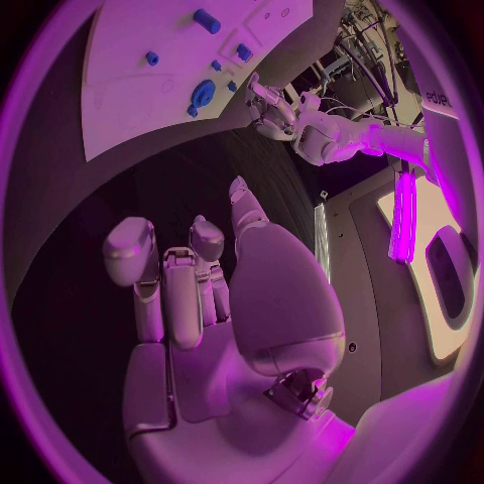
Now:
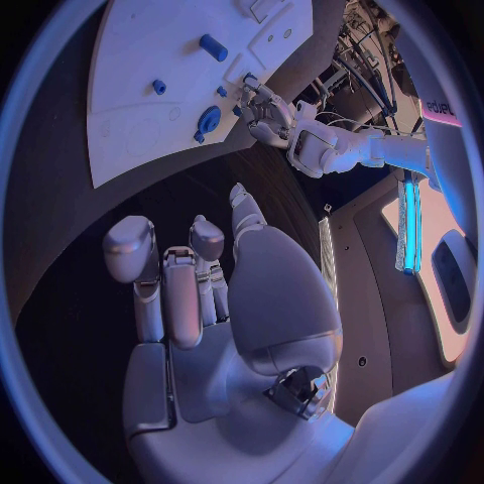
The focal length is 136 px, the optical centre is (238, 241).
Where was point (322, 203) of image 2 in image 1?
[318, 189]
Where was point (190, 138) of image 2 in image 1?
[183, 112]
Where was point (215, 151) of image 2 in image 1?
[209, 128]
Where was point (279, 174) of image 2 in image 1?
[276, 157]
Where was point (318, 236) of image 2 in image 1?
[312, 221]
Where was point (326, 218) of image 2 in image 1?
[322, 204]
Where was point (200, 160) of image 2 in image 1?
[193, 136]
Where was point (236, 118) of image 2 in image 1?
[231, 94]
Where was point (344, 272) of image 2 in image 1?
[337, 259]
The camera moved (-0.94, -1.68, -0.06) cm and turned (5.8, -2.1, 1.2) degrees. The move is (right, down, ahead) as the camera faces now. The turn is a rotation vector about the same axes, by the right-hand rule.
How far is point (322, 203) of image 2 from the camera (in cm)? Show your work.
Match in image 1: (318, 189)
Lens distortion: too large to triangulate
Estimated depth ≈ 241.5 cm
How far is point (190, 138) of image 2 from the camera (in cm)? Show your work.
Match in image 1: (183, 112)
Lens distortion: too large to triangulate
Estimated depth ≈ 27.7 cm
